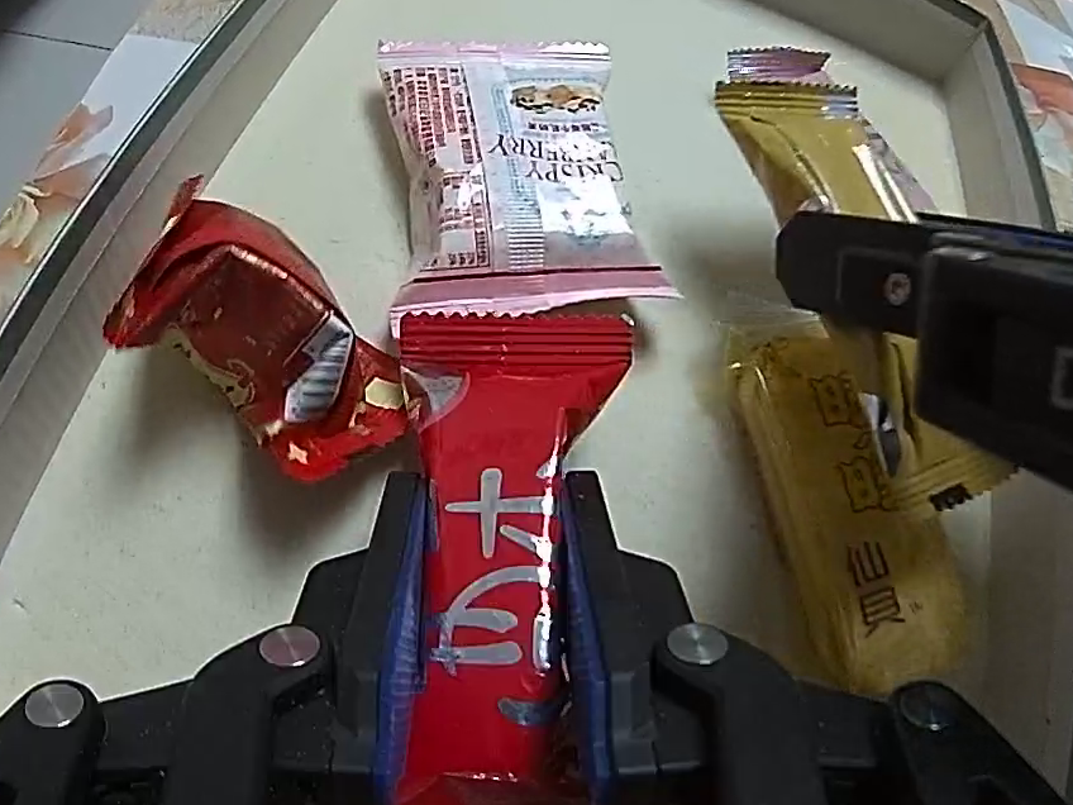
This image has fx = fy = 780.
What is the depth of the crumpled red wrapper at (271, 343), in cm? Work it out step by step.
True span ≈ 5.0 cm
Opposite edges: (149, 254), (400, 438)
Span in the image = √((400 − 149)² + (438 − 254)²) = 311 px
Depth = focal length × true span ÷ span in the image = 780 × 5.0 ÷ 311 = 12.5 cm
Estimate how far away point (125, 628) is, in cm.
11.5
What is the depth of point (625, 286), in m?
0.150
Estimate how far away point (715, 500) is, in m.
0.145
